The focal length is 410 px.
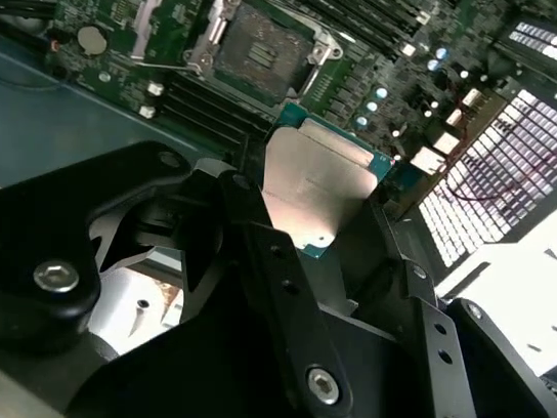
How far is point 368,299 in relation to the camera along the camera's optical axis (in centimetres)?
12.3

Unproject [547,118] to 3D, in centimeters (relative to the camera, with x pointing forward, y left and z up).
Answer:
(24.2, -16.1, 5.4)

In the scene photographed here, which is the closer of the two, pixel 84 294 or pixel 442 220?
pixel 84 294

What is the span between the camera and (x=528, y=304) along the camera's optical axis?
1.557 ft

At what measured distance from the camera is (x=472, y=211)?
0.874 ft

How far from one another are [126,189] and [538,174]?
0.223 meters

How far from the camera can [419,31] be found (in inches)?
11.25

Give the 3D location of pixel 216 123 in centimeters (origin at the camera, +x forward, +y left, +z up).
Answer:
(33.0, 5.0, 6.9)

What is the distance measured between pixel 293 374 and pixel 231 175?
6.5cm

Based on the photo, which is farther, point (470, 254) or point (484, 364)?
point (470, 254)

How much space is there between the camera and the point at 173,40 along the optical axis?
29.8 cm

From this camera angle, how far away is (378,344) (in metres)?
0.086

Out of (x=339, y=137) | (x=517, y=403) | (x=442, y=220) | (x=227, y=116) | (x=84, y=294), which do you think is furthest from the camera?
(x=227, y=116)

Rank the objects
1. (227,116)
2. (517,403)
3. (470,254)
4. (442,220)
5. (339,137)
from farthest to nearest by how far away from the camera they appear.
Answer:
(227,116) > (442,220) > (470,254) > (339,137) > (517,403)

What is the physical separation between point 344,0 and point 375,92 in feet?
0.225

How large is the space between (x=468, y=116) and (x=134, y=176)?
0.287 m

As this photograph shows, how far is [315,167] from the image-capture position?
14.3 centimetres

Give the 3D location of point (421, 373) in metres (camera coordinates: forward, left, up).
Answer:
(0.077, -0.027, -0.031)

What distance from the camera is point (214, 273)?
9.4 cm

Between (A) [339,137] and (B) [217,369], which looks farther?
(A) [339,137]

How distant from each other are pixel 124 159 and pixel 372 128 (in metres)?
0.267

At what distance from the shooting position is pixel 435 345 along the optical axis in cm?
8.4

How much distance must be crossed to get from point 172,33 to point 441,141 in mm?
215
